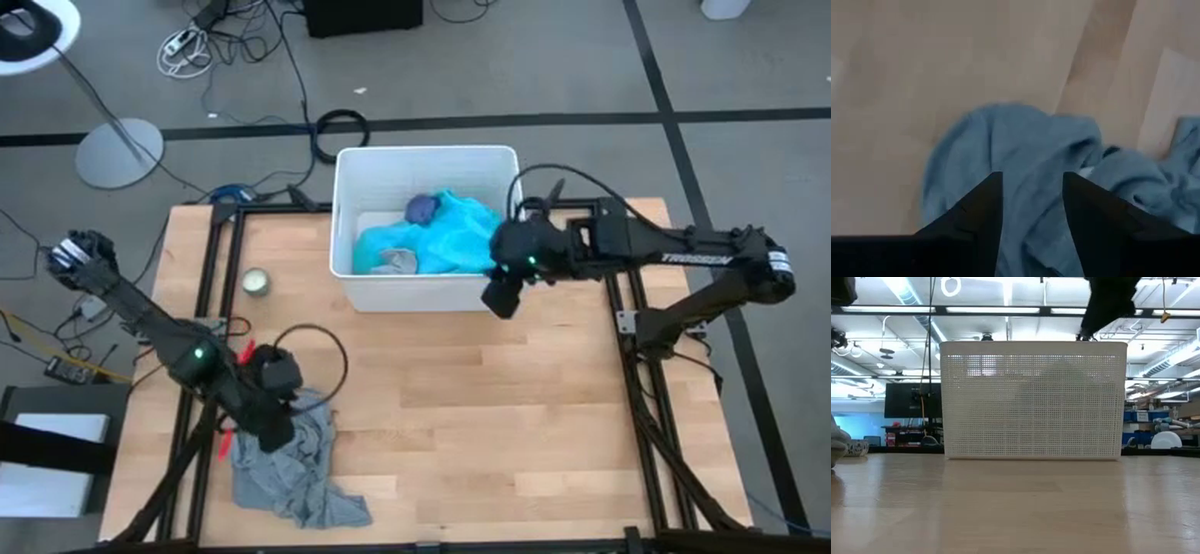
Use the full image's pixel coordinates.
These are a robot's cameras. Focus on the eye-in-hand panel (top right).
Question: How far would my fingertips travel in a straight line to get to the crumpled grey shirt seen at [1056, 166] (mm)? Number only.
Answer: 80

